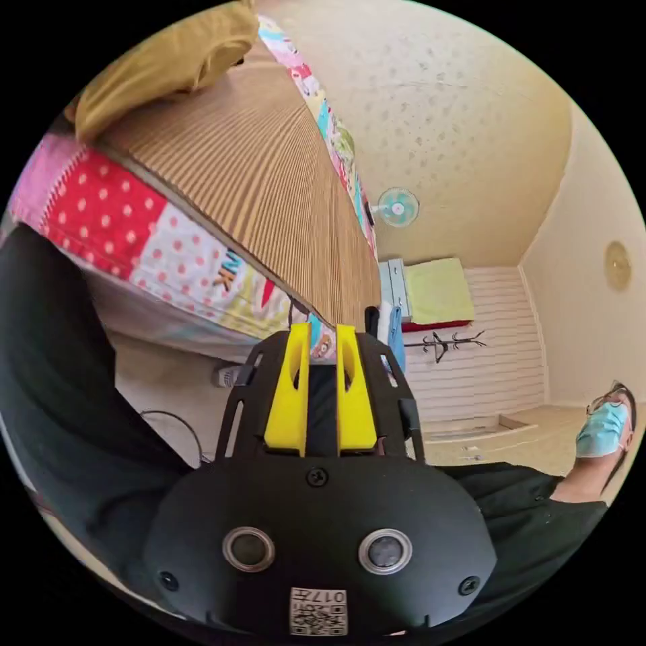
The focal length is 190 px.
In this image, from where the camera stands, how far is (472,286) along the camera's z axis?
8.452ft

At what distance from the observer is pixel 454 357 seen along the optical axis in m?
2.48

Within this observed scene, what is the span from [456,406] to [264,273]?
10.262 feet

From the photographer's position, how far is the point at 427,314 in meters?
2.49

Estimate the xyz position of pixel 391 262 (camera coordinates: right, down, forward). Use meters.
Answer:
(1.011, -1.035, 2.710)

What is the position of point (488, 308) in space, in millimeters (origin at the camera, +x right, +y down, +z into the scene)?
(2630, -355, 2409)

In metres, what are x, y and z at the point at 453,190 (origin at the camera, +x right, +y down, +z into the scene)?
(1.391, -1.517, 1.446)

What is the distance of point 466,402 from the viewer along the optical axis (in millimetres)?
2262

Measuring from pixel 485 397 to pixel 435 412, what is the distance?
82.7 cm

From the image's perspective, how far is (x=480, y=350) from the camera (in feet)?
7.65

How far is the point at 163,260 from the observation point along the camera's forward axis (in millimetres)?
148

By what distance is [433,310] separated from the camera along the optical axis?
2.47 metres

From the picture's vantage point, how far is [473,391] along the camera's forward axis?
2253 mm

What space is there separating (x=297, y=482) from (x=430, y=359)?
305.6 centimetres

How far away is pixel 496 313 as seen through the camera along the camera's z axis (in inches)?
91.97

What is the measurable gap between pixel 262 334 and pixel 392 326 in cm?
83.1
